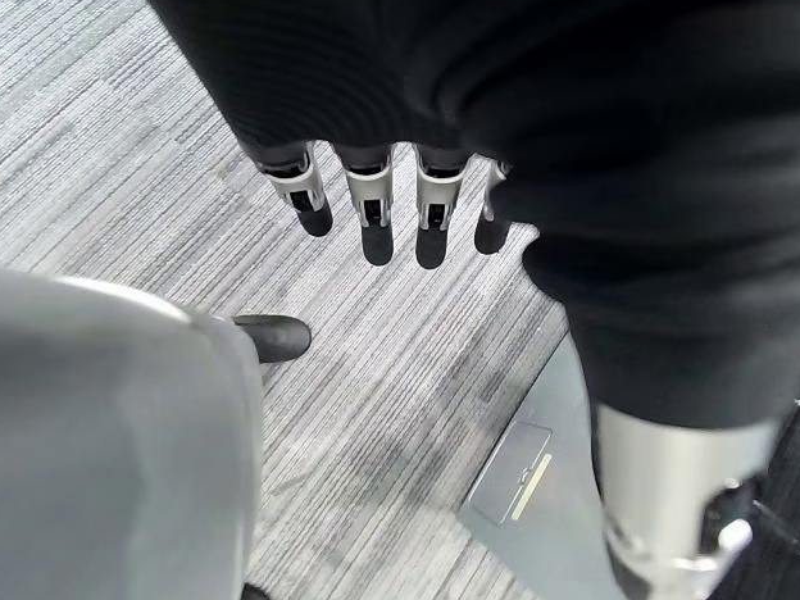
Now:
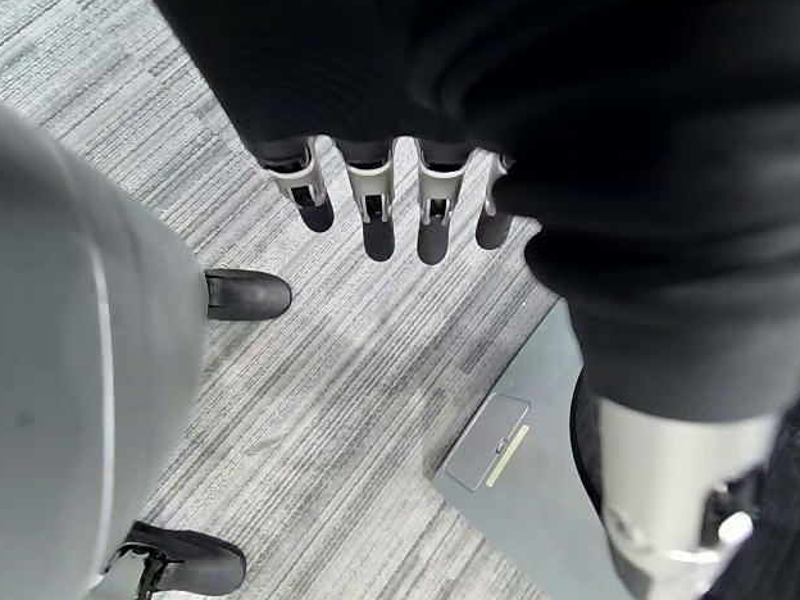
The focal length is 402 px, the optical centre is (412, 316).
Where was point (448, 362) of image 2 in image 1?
[466, 391]
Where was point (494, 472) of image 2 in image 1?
[519, 504]
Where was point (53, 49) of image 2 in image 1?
[89, 126]
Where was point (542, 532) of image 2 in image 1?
[571, 564]
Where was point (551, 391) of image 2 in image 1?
[572, 417]
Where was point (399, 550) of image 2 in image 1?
[428, 589]
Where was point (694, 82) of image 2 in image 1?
on the gripper
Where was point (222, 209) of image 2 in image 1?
[245, 259]
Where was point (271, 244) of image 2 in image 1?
[291, 288]
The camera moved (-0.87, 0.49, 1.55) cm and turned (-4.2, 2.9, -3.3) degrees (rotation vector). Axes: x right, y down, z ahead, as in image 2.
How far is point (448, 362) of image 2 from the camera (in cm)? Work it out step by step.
In image 1: (466, 391)
Lens distortion: small
With the camera's turn undone = (466, 391) rotated by (4.2, -2.9, 3.3) degrees = (441, 363)
Parallax in x = 441 - 448 = -7 px, too small to triangulate
Estimated depth ≈ 60.2 cm
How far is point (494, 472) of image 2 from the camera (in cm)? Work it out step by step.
In image 1: (519, 504)
Lens distortion: small
With the camera's turn undone = (519, 504) rotated by (4.2, -2.9, 3.3) degrees = (485, 472)
Parallax in x = 485 - 494 = -9 px, too small to triangulate
Estimated depth ≈ 48.7 cm
